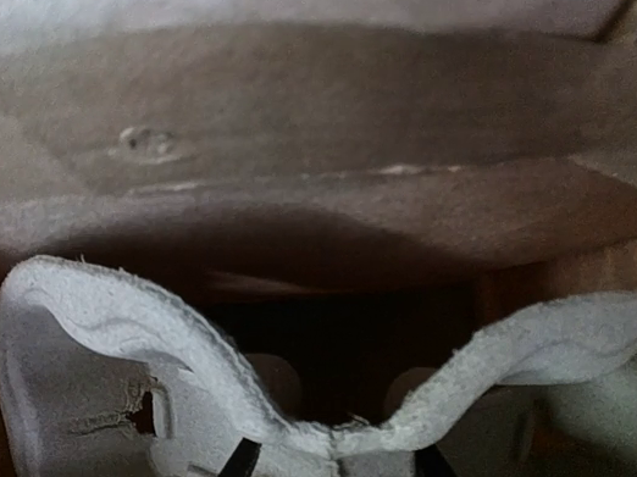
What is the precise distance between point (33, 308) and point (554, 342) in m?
0.120

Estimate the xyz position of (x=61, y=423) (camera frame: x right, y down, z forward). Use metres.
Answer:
(-0.087, 0.063, 0.116)

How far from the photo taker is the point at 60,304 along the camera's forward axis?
83 millimetres

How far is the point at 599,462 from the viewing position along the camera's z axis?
0.377 ft

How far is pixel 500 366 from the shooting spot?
0.061m

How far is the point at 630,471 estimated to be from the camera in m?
0.102

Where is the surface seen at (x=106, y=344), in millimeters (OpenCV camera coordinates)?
(-47, 24, 83)

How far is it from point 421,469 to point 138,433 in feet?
0.392

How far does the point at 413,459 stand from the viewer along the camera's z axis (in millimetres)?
73

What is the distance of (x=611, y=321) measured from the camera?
0.219 ft

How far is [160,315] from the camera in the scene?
0.071 metres

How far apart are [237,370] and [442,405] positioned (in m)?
0.032

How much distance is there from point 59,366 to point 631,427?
18.8cm

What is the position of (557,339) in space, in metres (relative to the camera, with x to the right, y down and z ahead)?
(0.041, 0.018, 0.064)

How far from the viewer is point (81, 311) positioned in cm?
8.0

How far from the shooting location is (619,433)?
0.108 m

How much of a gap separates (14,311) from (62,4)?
89mm
